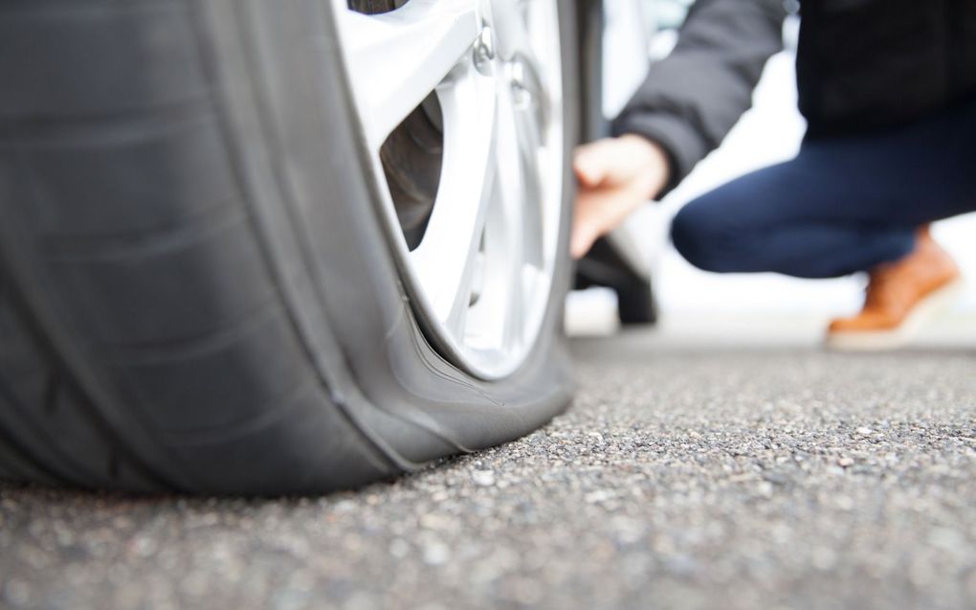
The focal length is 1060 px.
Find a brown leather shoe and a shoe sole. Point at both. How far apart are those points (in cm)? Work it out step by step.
Brown leather shoe: at (898, 299), depth ≈ 142.2 cm
Shoe sole: at (903, 328), depth ≈ 142.3 cm
Offset across the image ≈ 4.1 cm
Depth offset = 142.3 − 142.2 = 0.1 cm
Straight-line distance = √(offset across the image² + depth offset²) = √(4.1² + 0.1²) = 4.1 cm
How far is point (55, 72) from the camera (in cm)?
63.7
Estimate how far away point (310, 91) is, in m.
0.678
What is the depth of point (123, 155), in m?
0.646
